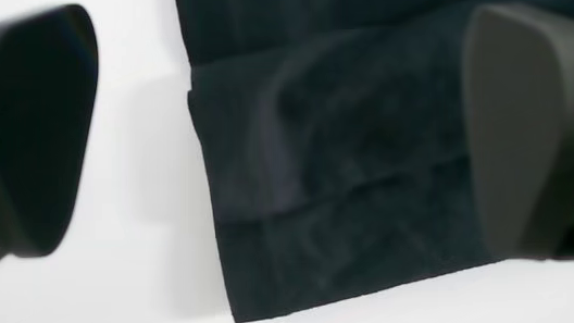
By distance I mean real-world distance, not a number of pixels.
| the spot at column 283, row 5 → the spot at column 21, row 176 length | 15.3 cm. |
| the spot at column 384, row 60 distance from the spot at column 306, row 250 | 7.6 cm. |
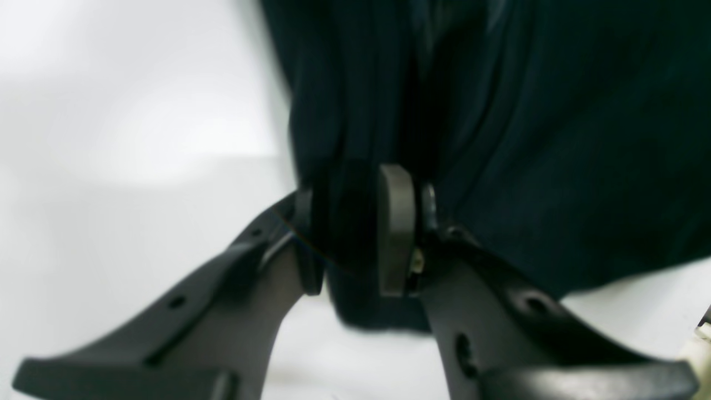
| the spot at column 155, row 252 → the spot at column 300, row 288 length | 8.4 cm. |
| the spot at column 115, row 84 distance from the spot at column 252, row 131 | 5.5 cm. |
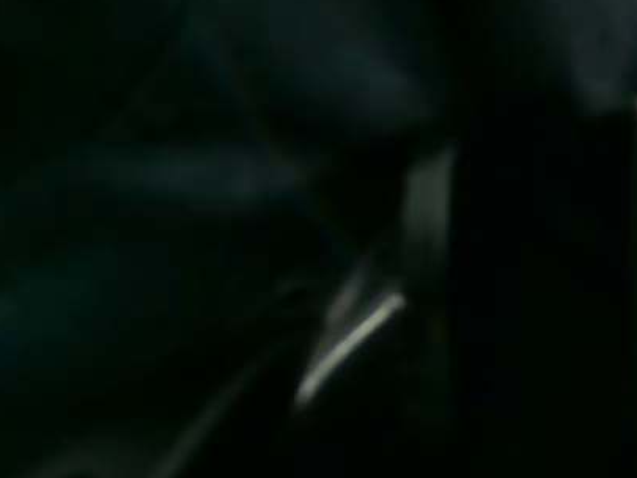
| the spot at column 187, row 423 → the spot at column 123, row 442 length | 0.5 cm. |
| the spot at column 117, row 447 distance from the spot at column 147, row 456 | 0.3 cm. |
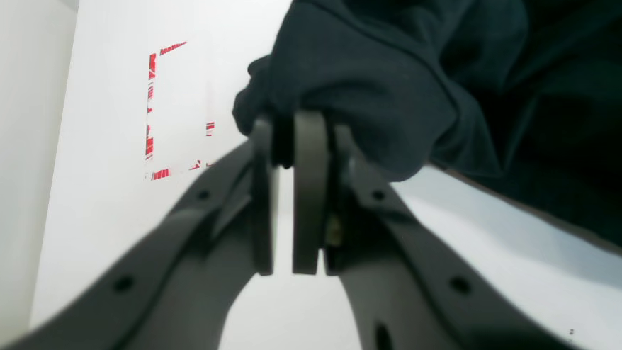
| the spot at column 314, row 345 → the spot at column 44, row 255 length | 32.3 cm. |
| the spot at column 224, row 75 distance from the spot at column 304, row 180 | 30.4 cm. |
